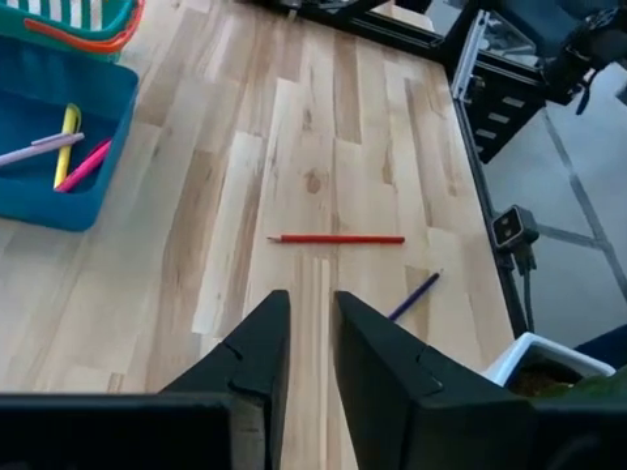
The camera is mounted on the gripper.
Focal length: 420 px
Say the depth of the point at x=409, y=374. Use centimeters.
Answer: 6.7 centimeters.
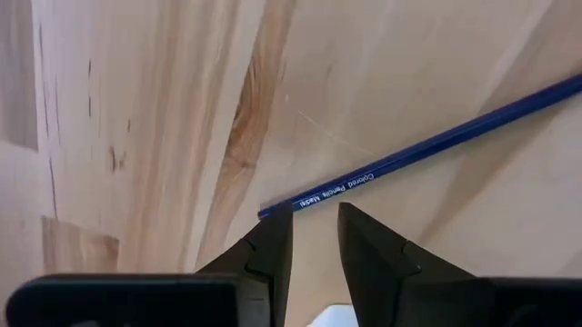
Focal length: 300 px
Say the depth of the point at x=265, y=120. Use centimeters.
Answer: 12.6 centimeters.
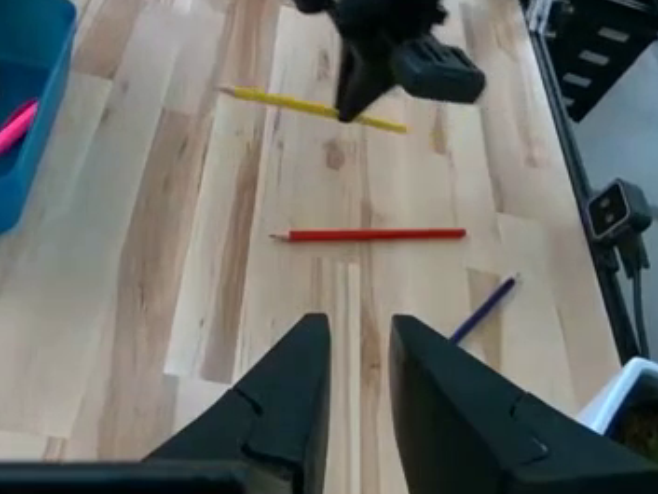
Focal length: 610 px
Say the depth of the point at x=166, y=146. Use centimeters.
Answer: 48.4 centimeters.
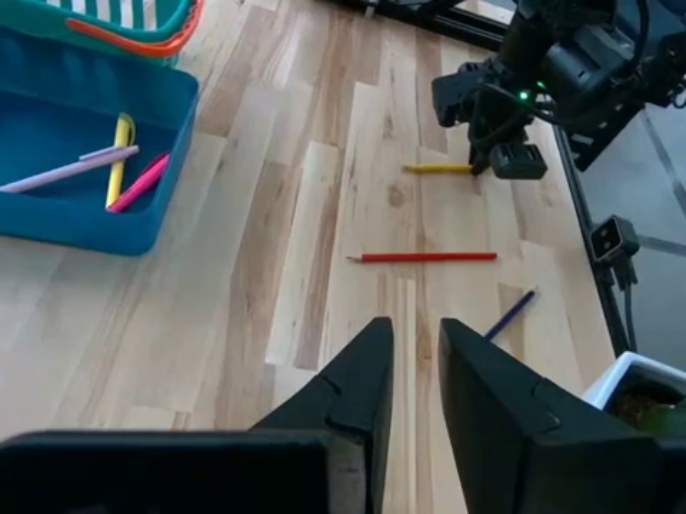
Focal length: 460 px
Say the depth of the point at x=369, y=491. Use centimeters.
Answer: 6.8 centimeters.
